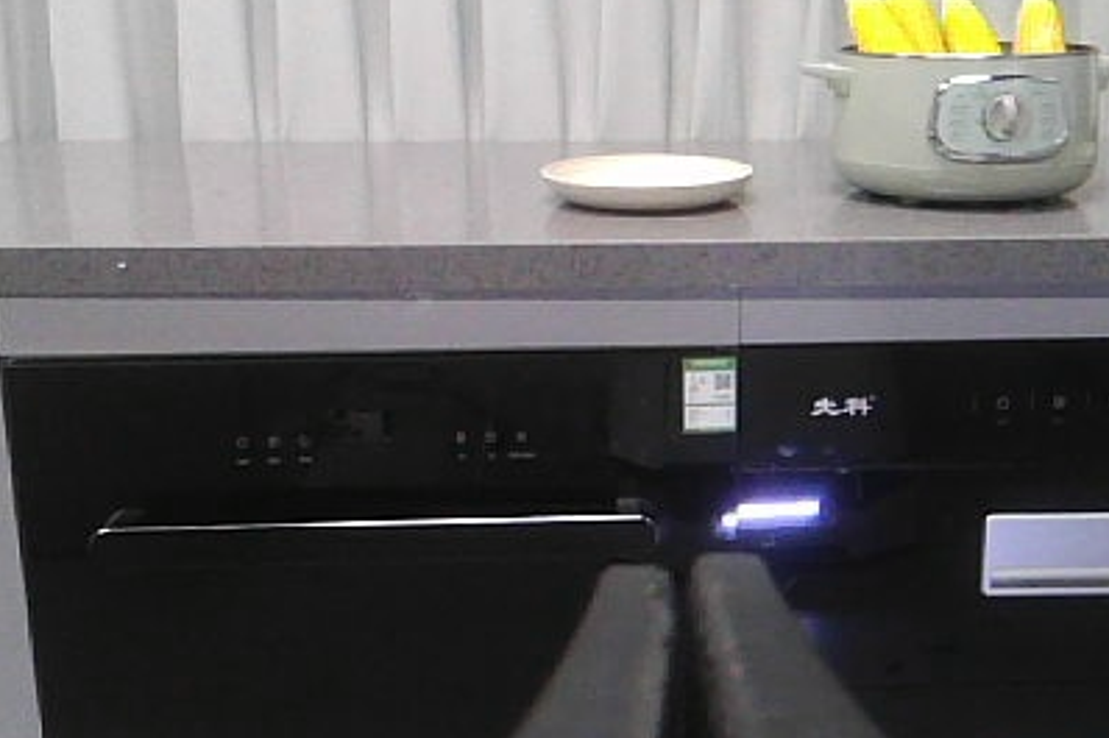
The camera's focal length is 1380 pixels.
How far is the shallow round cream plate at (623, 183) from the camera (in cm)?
125.8
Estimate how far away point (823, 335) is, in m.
1.131
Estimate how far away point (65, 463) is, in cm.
108.0
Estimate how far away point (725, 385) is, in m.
1.139
